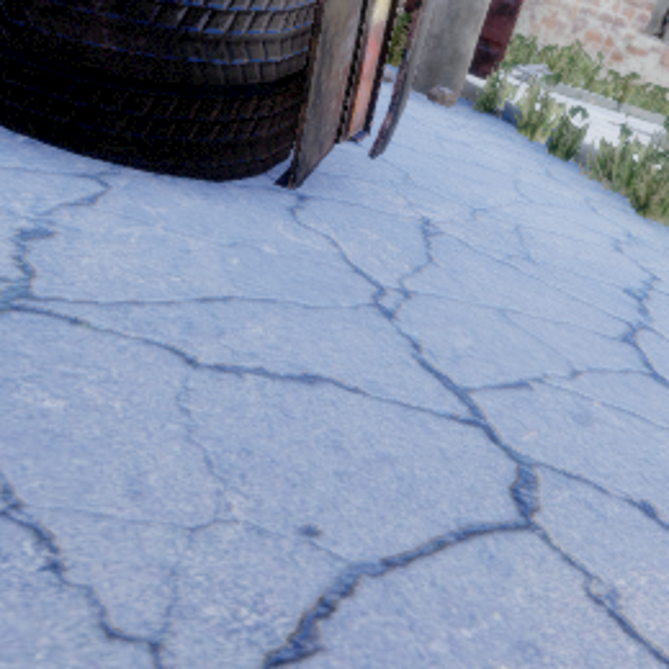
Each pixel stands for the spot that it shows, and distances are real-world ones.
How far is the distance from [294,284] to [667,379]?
115 cm

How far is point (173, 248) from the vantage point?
2.28 metres

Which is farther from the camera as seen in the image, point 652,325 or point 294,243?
point 652,325

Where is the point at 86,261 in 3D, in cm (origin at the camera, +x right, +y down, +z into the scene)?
(-58, -15, 203)

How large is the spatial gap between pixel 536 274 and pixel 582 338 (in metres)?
0.60

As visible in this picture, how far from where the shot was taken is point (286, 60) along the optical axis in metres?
2.99

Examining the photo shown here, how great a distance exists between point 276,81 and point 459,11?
4.54 metres

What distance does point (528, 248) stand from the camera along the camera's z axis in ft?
11.4

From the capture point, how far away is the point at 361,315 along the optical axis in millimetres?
2220

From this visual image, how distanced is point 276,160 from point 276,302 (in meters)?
1.20

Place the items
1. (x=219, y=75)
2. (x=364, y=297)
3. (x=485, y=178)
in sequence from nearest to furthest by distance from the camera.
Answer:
(x=364, y=297) < (x=219, y=75) < (x=485, y=178)

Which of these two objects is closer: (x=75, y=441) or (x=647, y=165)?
(x=75, y=441)

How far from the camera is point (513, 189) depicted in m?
4.61

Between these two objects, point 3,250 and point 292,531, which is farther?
point 3,250

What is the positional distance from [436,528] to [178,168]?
1871 mm

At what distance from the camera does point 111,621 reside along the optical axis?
98cm

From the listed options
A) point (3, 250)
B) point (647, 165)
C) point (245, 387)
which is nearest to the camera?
point (245, 387)

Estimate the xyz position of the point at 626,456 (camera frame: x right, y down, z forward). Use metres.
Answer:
(0.68, 0.29, 1.87)

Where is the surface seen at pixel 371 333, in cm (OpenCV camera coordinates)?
(10, 1, 212)

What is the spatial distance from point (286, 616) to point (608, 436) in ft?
3.75

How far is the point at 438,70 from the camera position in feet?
24.0

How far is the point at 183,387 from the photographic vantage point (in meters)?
1.59

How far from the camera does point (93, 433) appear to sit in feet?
4.47
